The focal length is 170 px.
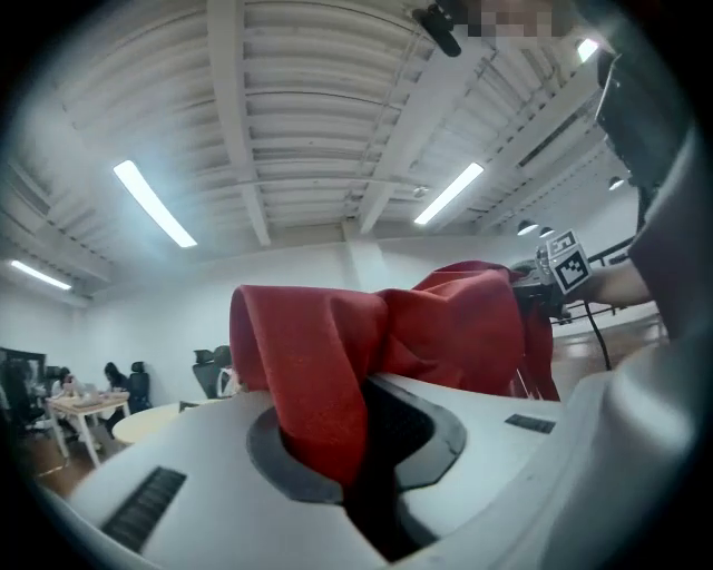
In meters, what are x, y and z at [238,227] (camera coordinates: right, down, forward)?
(-1.877, -0.883, 2.268)

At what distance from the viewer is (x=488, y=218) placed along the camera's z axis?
375.9cm

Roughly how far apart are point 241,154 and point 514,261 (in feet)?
24.198

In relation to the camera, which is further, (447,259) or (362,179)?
(447,259)

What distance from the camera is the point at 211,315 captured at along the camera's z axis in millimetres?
1997

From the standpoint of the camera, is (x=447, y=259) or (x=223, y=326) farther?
(x=447, y=259)

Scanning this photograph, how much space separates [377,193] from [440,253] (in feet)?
7.590

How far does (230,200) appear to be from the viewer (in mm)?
1740

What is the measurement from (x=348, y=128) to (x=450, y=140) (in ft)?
4.400

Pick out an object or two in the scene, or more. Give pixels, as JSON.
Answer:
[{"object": "cloth", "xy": [474, 323]}, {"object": "red fabric", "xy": [318, 379]}]

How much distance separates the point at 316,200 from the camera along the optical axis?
229.0 cm

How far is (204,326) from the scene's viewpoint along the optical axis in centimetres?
192.0

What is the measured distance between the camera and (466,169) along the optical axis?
1.444 metres

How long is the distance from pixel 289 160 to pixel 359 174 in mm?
905

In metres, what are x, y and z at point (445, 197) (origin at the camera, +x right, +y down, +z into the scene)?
(1.126, -1.106, 1.885)

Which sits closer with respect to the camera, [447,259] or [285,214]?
[285,214]

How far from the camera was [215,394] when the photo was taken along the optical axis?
1.374m

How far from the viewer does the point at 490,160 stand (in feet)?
6.388
